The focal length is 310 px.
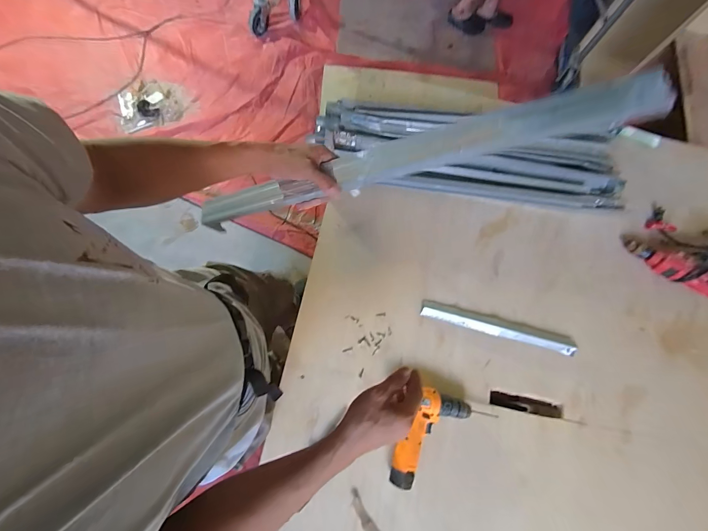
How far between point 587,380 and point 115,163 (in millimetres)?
1041

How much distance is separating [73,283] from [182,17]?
8.049 feet

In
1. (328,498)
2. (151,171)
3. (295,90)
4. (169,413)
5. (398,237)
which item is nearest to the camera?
(169,413)

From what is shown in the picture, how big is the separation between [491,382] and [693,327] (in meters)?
0.550

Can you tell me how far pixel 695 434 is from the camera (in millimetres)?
734

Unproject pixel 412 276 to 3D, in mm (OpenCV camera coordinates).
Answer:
(154, 29, 807)

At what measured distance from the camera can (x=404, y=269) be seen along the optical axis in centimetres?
81.3

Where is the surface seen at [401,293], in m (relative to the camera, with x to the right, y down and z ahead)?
(0.123, 0.073, 0.790)

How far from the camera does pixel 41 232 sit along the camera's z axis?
0.215 m

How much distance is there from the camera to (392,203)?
839mm

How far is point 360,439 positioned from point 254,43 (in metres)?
2.313

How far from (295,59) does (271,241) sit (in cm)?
122.7

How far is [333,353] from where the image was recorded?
0.735m

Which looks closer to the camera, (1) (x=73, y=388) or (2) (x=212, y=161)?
(1) (x=73, y=388)

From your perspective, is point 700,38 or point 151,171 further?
point 700,38

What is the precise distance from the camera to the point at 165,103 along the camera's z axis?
69.41 inches

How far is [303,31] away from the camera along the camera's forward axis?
1.980m

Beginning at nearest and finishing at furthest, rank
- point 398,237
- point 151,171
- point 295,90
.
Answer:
point 151,171, point 398,237, point 295,90

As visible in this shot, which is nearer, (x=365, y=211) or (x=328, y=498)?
(x=328, y=498)

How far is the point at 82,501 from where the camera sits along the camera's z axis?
0.193 meters

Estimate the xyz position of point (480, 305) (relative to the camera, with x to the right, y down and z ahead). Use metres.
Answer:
(0.323, 0.102, 0.786)

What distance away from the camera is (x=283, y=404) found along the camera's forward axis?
27.13 inches

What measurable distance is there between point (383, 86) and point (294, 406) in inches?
36.04
